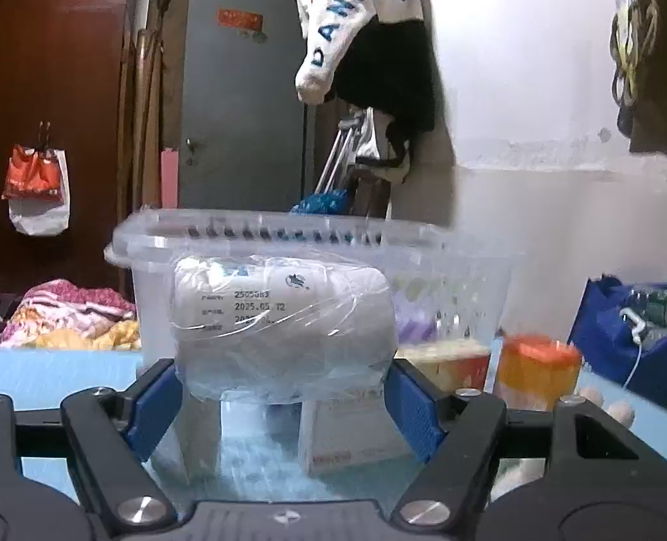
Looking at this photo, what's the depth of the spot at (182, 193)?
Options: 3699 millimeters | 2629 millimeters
2629 millimeters
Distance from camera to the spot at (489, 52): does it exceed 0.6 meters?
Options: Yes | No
Yes
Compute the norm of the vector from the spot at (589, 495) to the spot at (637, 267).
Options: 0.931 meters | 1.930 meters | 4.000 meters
0.931 meters
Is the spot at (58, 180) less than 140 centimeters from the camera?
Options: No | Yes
No
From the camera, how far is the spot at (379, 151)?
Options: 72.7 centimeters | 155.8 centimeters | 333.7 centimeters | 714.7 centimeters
155.8 centimeters
